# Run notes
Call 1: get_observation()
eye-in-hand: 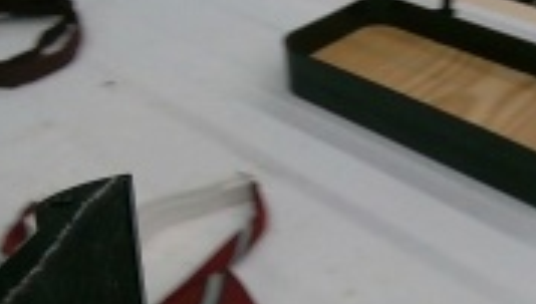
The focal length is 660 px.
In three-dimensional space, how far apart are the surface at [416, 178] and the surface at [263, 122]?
Roughly 0.096 m in a straight line.
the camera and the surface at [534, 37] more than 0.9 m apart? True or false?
False.
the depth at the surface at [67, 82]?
I'd estimate 0.421 m.
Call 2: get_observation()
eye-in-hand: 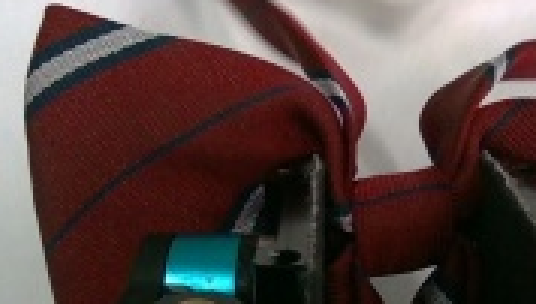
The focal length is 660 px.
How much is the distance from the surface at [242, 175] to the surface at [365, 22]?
Straight line: 0.075 m.
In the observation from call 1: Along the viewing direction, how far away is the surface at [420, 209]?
Roughly 0.302 m from the viewpoint.
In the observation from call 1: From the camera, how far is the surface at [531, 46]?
0.368 m from the camera.
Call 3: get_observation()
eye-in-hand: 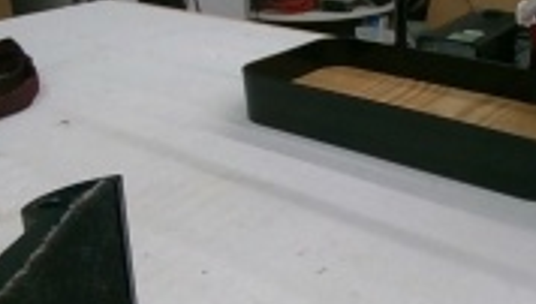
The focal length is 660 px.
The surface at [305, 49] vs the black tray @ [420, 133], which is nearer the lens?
The black tray @ [420, 133] is closer.
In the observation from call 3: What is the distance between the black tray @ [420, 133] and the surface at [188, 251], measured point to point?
About 0.125 m apart.
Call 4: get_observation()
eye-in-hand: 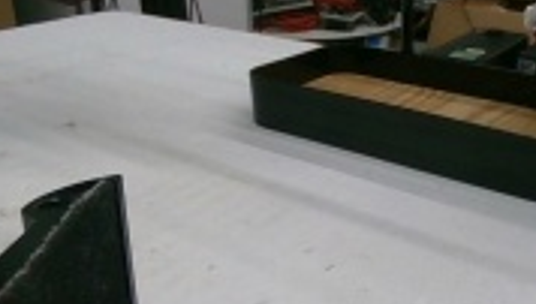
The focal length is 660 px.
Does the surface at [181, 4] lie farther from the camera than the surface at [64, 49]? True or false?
True.
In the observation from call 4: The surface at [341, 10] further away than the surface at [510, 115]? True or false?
True.
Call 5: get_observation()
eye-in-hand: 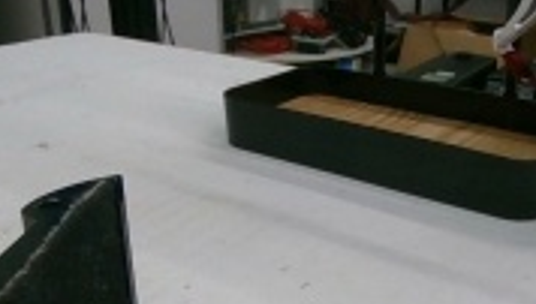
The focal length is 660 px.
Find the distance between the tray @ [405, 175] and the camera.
It's about 0.320 m away.
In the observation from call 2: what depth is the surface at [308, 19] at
That's 0.163 m.
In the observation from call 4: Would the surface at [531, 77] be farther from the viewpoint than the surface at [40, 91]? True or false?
False.
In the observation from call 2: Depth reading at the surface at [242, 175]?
0.103 m, roughly.
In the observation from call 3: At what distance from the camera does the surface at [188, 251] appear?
The depth is 0.266 m.
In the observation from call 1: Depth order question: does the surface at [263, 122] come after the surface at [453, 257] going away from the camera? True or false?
True.
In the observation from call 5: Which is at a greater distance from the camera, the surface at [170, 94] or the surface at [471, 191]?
It would be the surface at [170, 94].
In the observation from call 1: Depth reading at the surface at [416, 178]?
Looks like 0.320 m.
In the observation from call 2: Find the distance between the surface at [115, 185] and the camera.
0.101 m from the camera.
